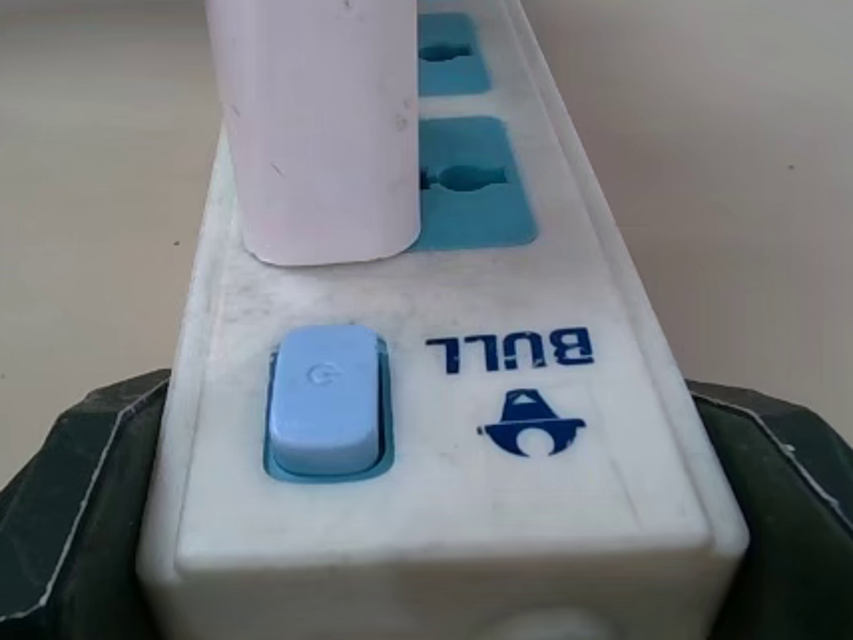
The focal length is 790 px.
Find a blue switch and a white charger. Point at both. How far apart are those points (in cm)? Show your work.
Blue switch: pixel (325, 399), depth: about 7.7 cm
White charger: pixel (317, 44), depth: about 8.0 cm
Offset in the image plane: about 3.6 cm
Depth offset = 8.0 - 7.7 = 0.3 cm
Total distance = sqrt(offset in the image plane^2 + depth offset^2) = sqrt(3.6^2 + 0.3^2) = 3.6 cm
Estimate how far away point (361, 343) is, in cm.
8.4
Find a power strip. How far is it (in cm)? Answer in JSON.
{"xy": [427, 429], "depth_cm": 7.9}
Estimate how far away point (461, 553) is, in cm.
7.0
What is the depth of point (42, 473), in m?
0.067
